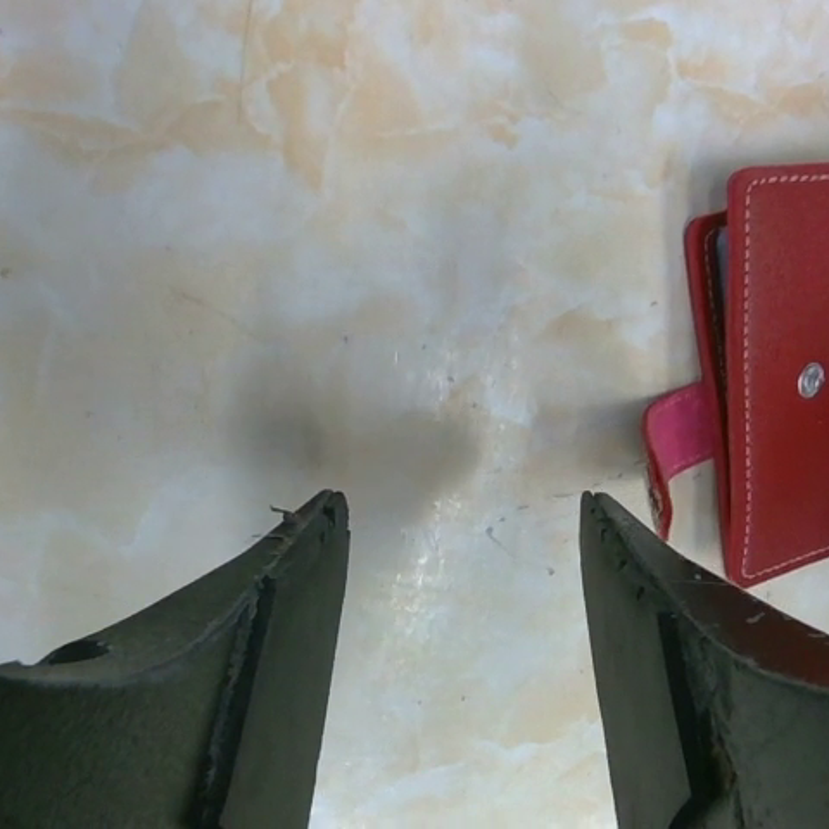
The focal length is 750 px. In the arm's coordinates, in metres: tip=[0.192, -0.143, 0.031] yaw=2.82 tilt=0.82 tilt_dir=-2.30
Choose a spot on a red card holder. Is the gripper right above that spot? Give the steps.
Red card holder: at (817, 311)
Going straight down, the gripper lands at: (421, 487)
Error right in the image ≈ 0.097 m
Error up in the image ≈ 0.040 m
Image right, in the arm's axes = (cos(yaw), sin(yaw)) = (cos(2.82), sin(2.82)) = (-0.949, 0.316)
Image up, in the arm's axes = (-sin(yaw), cos(yaw)) = (-0.316, -0.949)
Move = error right * image right + error up * image up = 0.097 * (-0.949, 0.316) + 0.040 * (-0.316, -0.949) = (-0.105, -0.007) m
New position = tip + move = (0.192, -0.143) + (-0.105, -0.007) = (0.087, -0.150) m
Length of the move = sqrt((-0.105)^2 + (-0.007)^2) = 0.105 m
Lined up (within 0.02 m)? 0.105 >= 0.02, so no
